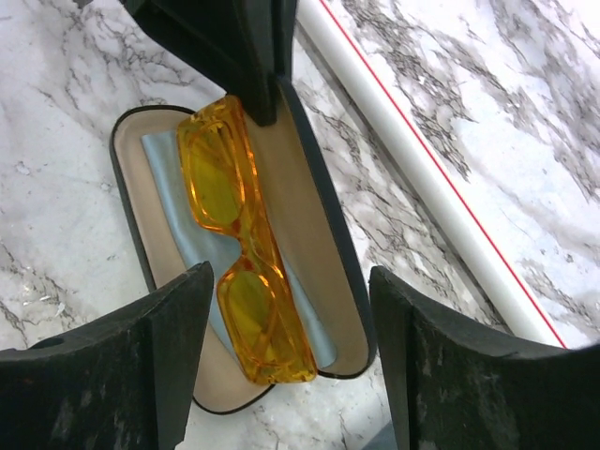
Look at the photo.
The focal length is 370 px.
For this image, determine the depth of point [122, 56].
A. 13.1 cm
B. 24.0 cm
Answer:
B
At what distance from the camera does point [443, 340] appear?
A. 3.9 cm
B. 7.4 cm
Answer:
B
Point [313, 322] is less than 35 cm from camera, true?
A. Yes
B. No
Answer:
A
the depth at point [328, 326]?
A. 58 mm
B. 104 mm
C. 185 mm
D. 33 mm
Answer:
C
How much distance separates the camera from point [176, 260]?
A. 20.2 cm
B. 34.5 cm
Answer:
A
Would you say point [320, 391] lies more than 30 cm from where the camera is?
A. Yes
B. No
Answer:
B
